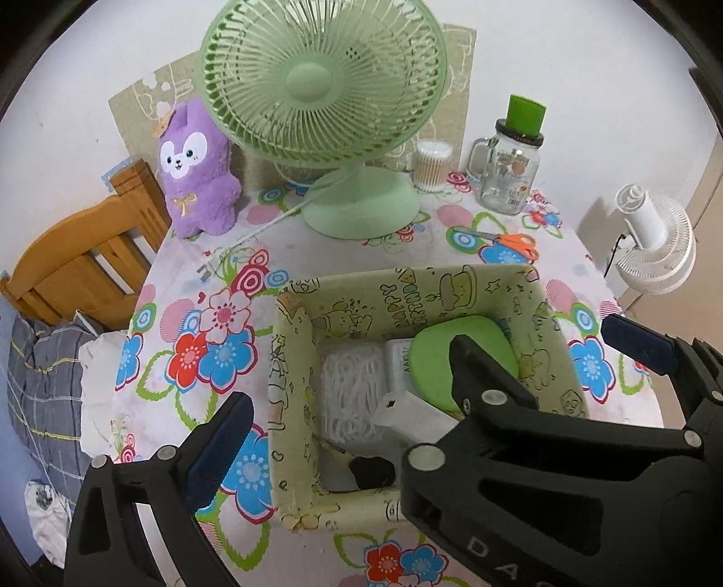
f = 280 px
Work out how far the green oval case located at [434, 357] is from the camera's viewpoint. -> 20.2 centimeters
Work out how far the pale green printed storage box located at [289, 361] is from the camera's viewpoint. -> 17.1 centimeters
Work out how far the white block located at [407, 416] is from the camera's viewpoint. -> 16.2 centimeters
